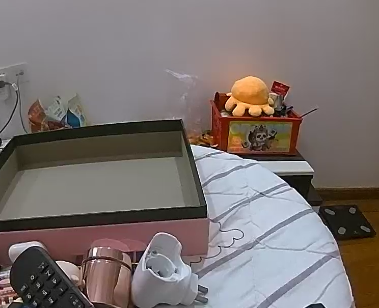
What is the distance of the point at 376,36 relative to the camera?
4.135 feet

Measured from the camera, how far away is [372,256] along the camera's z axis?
128.0cm

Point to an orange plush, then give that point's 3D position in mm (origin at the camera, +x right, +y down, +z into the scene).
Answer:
(250,95), at (229, -225, 1159)

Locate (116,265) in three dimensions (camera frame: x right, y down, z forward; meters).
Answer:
(-0.061, 0.093, 0.248)

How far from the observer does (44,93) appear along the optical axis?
4.092ft

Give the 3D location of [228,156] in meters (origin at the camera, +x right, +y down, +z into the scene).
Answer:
(0.063, 0.003, 0.505)

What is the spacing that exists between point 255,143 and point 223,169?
76.3 cm

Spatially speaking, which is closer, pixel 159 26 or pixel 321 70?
pixel 159 26

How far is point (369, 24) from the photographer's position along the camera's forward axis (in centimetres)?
123.3

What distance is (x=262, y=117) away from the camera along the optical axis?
1153 millimetres

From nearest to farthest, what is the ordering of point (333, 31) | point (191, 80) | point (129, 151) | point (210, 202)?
point (210, 202)
point (129, 151)
point (191, 80)
point (333, 31)

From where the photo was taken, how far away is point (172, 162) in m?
0.484

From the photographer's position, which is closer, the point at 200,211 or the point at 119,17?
the point at 200,211

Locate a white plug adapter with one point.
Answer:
(164, 276)

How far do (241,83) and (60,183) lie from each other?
0.894m

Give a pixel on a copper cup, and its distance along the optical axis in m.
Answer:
(107, 281), 0.234 m

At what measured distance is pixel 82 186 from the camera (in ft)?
1.398

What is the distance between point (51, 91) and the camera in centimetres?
124.9

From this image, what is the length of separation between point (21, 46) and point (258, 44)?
38.62 inches

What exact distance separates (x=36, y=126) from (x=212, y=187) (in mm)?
1032
